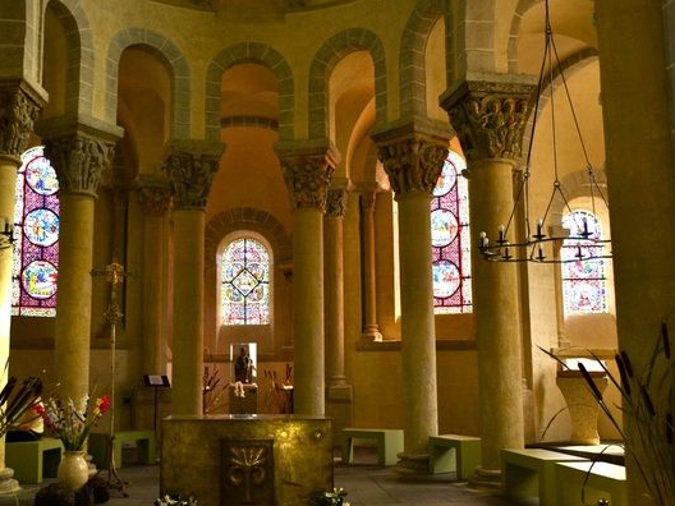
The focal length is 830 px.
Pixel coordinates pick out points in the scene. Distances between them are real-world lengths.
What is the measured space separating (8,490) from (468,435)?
322 inches

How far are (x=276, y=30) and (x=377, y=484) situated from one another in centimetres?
724

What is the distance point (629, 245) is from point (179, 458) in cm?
389

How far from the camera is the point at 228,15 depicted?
522 inches

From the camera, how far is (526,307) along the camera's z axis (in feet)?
47.4

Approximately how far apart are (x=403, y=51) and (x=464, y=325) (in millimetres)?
5676

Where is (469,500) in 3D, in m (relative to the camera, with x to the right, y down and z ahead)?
(1.40, 2.63, 8.88)

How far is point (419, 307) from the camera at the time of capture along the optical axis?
37.0 feet

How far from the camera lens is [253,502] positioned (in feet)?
21.5

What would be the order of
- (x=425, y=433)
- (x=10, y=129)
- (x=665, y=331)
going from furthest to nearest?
(x=425, y=433), (x=10, y=129), (x=665, y=331)

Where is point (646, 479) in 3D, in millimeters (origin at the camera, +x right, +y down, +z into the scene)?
(1377, 1014, 3780)

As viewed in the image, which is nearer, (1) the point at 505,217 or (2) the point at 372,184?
(1) the point at 505,217

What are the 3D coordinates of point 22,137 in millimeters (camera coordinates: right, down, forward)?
(-3633, -1334, 9341)

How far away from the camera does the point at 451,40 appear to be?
33.8 feet

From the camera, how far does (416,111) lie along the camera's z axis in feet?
37.8

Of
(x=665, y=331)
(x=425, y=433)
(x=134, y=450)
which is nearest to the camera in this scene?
(x=665, y=331)

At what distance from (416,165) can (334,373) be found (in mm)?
5313

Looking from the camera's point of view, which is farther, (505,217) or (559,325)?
(559,325)

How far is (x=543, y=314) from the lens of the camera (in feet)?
47.9

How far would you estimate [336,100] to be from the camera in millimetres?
14591

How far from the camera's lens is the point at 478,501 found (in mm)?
8785

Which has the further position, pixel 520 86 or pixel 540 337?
pixel 540 337

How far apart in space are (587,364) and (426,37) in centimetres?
596
